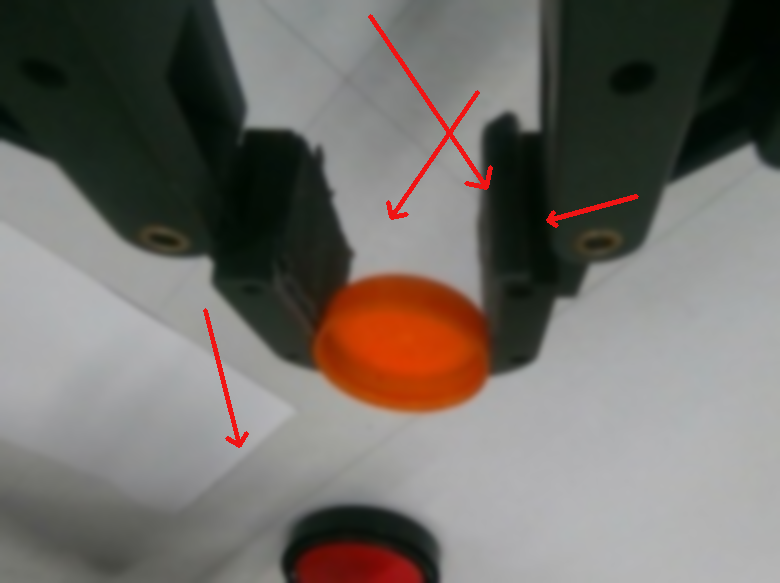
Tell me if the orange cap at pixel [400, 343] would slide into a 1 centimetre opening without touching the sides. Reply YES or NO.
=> NO
